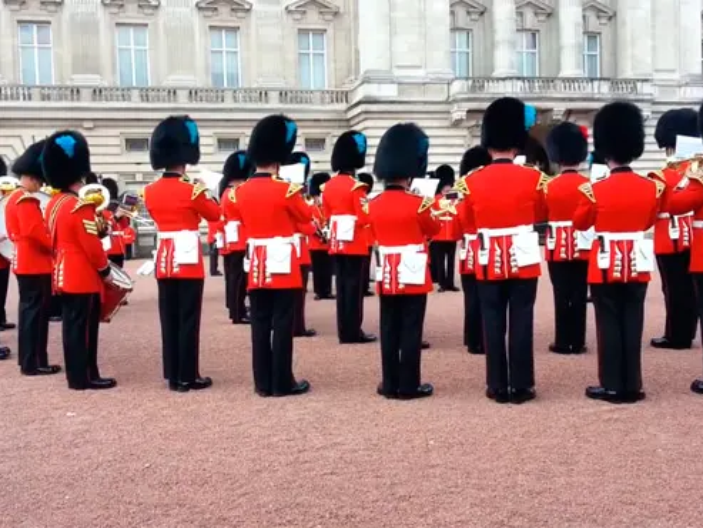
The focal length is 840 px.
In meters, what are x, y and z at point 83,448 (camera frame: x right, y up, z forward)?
(-1.43, -0.99, 4.45)

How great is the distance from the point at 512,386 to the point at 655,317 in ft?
13.5

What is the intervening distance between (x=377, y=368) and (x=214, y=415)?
1.71m

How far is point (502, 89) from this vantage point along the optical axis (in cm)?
2389

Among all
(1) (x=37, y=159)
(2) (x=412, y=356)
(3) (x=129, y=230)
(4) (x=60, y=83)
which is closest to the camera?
(2) (x=412, y=356)

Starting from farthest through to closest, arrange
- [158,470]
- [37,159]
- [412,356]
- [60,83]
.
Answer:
[60,83]
[37,159]
[412,356]
[158,470]

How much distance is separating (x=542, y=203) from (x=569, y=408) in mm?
1284

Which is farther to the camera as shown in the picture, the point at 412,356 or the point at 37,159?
the point at 37,159

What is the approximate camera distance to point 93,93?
76.5 ft

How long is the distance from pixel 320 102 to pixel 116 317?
1619cm

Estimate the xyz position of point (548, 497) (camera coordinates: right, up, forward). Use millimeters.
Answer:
(847, -1004, 3612)

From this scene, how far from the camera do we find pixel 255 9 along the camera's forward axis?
81.3 ft

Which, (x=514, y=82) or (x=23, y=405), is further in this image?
(x=514, y=82)

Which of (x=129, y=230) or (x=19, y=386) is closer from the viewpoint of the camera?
(x=19, y=386)

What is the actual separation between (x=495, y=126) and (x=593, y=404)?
1.83 metres

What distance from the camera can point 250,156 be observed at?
5.68 meters

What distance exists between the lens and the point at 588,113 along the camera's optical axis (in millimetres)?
24644

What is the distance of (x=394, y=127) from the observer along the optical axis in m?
5.73

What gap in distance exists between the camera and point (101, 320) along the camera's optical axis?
623 cm

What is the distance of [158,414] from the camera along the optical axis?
514 cm

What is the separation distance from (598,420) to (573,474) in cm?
98

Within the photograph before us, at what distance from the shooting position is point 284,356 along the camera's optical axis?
5.56 metres

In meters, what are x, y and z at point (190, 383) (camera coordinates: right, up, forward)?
(-1.12, -0.83, 5.81)
